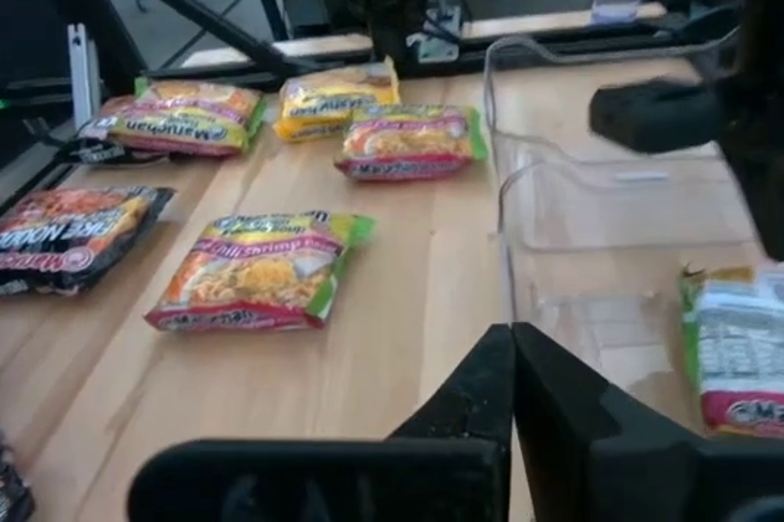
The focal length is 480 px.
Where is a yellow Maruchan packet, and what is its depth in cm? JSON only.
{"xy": [319, 96], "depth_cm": 52.7}
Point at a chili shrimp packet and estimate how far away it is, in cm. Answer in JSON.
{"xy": [255, 281], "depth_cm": 32.0}
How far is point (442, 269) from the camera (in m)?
0.37
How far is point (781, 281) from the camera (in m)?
0.28
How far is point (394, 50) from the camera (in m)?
0.59
